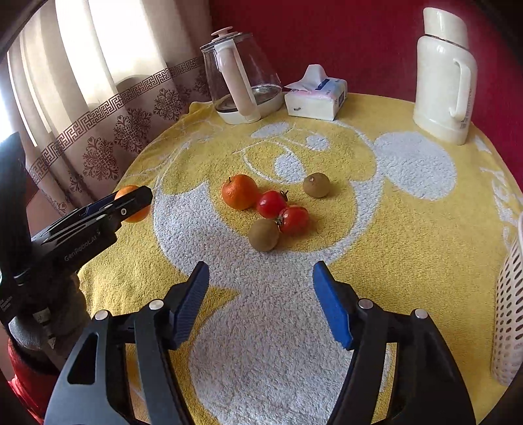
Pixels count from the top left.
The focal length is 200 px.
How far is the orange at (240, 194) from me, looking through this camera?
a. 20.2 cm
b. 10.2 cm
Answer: a. 20.2 cm
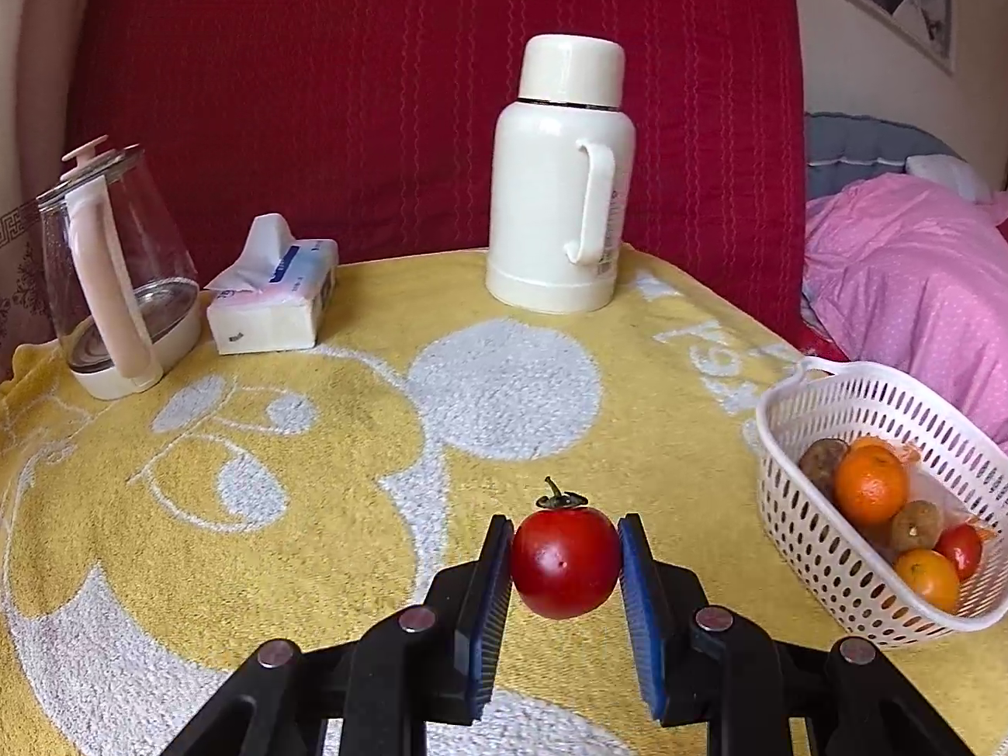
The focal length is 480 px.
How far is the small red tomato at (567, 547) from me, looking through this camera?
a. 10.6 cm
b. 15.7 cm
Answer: a. 10.6 cm
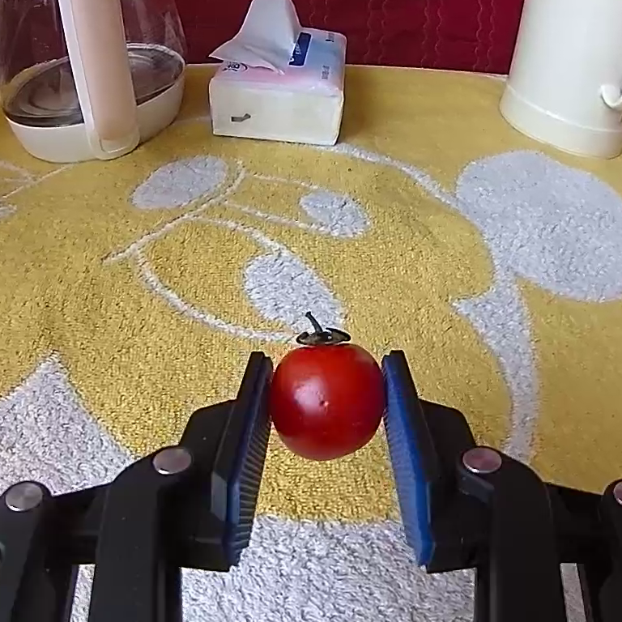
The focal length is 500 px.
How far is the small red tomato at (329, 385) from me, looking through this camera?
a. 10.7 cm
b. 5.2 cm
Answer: a. 10.7 cm
